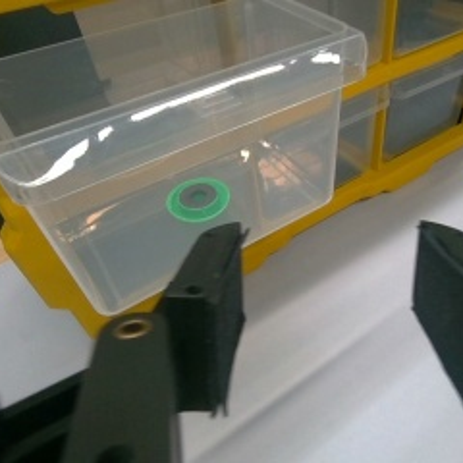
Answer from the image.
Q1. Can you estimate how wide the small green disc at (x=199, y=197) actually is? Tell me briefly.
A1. About 0.024 meters across.

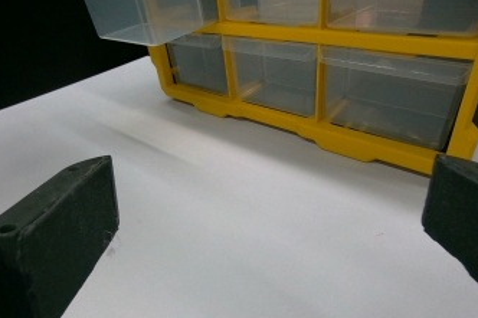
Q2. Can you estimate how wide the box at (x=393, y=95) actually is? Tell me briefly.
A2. About 0.111 meters across.

